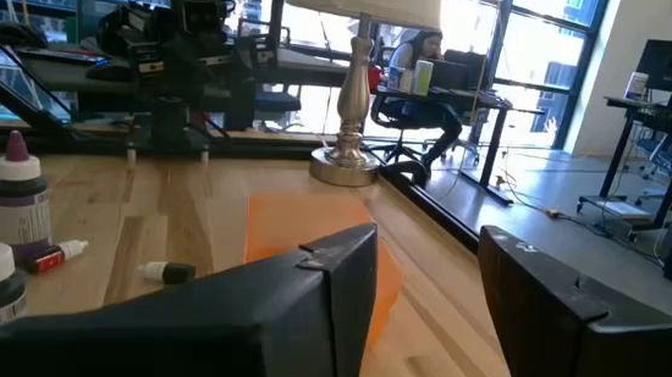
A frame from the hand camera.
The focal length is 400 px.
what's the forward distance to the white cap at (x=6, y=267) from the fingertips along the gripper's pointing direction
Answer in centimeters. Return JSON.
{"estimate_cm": 9.8}
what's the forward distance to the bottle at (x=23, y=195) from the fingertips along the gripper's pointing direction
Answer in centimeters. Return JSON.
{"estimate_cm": 21.1}
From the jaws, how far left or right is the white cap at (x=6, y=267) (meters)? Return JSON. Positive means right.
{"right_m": -0.236}
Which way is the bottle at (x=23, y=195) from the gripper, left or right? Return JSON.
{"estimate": "left"}
